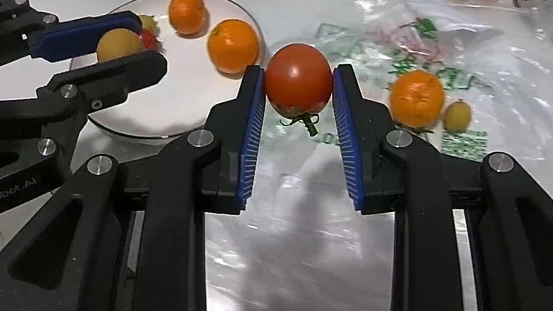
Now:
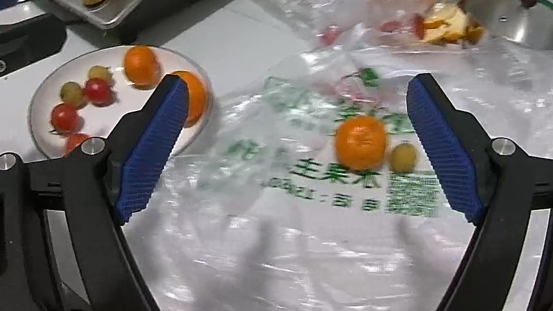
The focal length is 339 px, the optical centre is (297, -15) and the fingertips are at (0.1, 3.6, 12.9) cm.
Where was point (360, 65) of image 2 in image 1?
[417, 15]
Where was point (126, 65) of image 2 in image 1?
[172, 12]
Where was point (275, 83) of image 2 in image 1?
[329, 30]
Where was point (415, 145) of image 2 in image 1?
[468, 103]
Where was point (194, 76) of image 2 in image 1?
[244, 24]
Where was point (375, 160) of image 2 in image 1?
[431, 118]
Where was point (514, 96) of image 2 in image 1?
out of view
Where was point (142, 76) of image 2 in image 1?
[189, 24]
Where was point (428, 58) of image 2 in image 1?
[486, 13]
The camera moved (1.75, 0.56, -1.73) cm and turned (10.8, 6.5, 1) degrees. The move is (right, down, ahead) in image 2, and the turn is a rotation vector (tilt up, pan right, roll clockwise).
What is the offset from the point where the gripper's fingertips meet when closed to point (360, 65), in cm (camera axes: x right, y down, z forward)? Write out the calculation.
Match in image 1: (417, 15)
Lens distortion: too large to triangulate
Depth ≈ 30.9 cm
Right of the camera ≈ 6.0 cm
Down from the camera ≈ 7.5 cm
Offset = (right, down, depth) - fingertips = (6.0, 7.5, 30.9) - (0.1, 3.6, 12.9) = (5.9, 3.9, 18.0) cm
If I closed now, would that point be between the fingertips? no
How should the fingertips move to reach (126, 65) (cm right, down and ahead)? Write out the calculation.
Match in image 1: (172, 12)
Lens distortion: too large to triangulate
Depth ≈ 29.3 cm
Right of the camera ≈ -16.5 cm
Down from the camera ≈ 7.7 cm
Offset = (right, down, depth) - fingertips = (-16.5, 7.7, 29.3) - (0.1, 3.6, 12.9) = (-16.6, 4.1, 16.4) cm
If I closed now, would that point be between the fingertips? no
